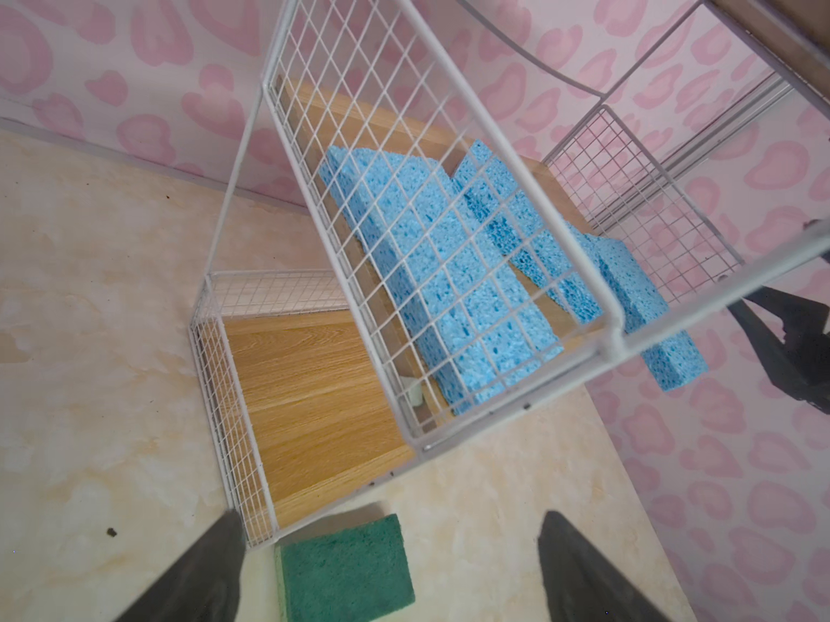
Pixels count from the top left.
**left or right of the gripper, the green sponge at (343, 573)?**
Left.

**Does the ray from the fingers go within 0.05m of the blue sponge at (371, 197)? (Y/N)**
N.

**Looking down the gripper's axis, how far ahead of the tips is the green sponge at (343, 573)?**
118mm.

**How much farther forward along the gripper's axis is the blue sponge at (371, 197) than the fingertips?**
97mm.

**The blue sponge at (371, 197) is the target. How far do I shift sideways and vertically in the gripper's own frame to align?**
Left: 9mm, up: 63mm.

